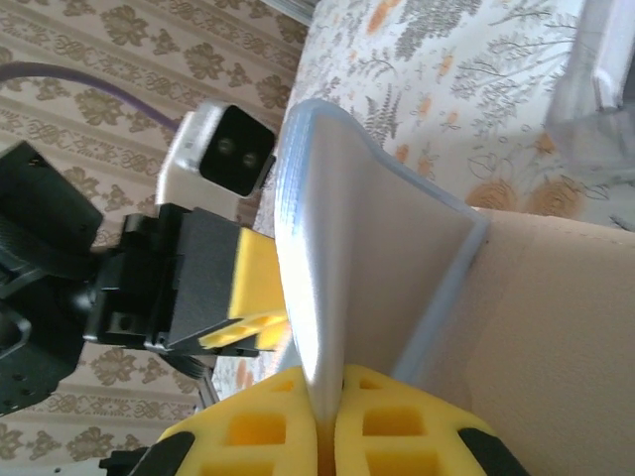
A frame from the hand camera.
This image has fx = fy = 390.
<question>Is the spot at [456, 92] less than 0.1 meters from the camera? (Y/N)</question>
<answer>N</answer>
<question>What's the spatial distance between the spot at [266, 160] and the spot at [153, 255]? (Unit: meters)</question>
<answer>About 0.083 meters</answer>
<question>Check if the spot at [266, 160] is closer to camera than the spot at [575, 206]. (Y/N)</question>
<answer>N</answer>
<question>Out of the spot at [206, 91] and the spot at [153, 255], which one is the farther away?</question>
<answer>The spot at [206, 91]</answer>
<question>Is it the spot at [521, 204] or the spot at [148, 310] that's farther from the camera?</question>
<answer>The spot at [521, 204]</answer>
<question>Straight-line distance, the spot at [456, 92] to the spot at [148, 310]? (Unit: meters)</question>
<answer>About 0.257 meters</answer>
